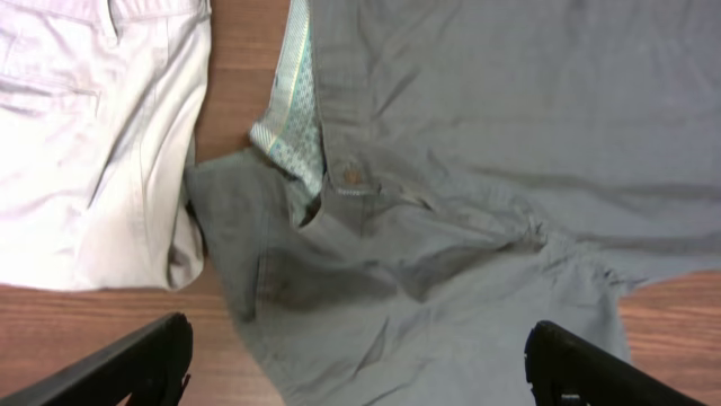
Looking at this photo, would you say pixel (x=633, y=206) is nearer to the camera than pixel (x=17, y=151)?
No
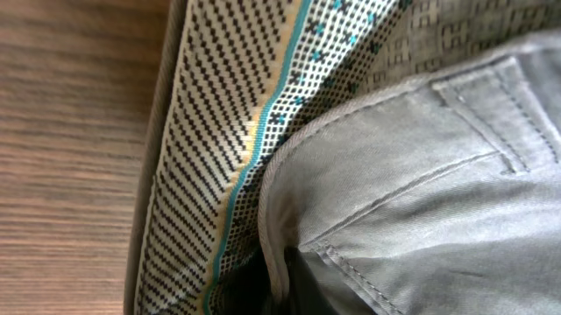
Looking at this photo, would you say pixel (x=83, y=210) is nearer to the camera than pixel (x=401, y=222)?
Yes
